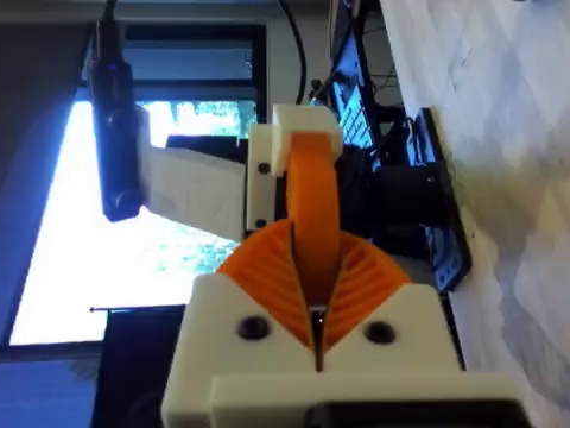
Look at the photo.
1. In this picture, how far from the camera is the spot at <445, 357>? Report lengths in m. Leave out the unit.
0.13
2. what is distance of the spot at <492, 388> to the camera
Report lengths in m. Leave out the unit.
0.11
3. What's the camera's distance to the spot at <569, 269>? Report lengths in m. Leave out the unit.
0.26
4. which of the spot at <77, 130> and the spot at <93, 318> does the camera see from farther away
spot at <77, 130>
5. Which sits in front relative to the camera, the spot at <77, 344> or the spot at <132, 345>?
spot at <132, 345>
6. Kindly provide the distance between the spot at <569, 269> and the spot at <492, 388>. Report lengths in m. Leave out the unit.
0.19
